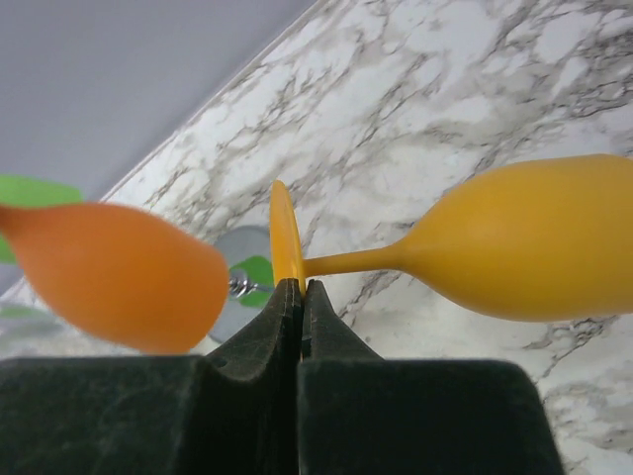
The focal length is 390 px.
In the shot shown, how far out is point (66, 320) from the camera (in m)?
0.201

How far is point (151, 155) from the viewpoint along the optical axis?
0.648m

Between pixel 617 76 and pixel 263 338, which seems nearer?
pixel 263 338

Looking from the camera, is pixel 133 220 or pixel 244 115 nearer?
pixel 133 220

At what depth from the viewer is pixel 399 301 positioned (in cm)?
37.1

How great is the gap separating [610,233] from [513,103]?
28.0 centimetres

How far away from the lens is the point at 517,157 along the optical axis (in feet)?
1.150

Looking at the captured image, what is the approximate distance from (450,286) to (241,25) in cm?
53.6

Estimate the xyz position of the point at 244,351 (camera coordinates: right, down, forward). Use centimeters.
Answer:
(-1.6, 2.3, 8.2)

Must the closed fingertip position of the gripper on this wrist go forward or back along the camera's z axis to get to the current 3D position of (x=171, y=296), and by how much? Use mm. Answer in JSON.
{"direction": "forward", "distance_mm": 62}

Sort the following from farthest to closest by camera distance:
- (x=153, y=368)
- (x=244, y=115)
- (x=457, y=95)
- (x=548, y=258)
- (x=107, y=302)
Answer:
1. (x=244, y=115)
2. (x=457, y=95)
3. (x=107, y=302)
4. (x=548, y=258)
5. (x=153, y=368)

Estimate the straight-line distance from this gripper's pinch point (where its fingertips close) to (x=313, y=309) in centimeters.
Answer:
3.9

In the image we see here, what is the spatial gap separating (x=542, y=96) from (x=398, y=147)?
0.461ft

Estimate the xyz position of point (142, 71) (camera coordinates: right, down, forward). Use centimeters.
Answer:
(-25.2, -24.1, 54.9)

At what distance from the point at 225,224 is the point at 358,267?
0.378 metres

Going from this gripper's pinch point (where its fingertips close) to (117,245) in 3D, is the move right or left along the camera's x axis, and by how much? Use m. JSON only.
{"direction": "left", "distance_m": 0.094}

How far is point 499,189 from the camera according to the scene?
6.00 inches

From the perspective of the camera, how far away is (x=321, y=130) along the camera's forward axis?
0.476 meters

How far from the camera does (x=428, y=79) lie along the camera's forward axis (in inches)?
16.51

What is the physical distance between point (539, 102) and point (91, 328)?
1.304 ft

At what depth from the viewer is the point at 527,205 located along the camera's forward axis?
0.143 m

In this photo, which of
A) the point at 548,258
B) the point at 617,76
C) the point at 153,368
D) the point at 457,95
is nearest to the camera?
the point at 153,368

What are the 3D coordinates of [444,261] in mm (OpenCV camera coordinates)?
(50, 9, 156)

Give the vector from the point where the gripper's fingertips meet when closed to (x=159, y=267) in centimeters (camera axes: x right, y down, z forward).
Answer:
(-7.9, -0.5, 5.6)

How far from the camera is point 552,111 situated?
1.138 ft

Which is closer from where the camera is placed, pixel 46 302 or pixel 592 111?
pixel 46 302

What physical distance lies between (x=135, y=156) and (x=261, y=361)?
68.0cm
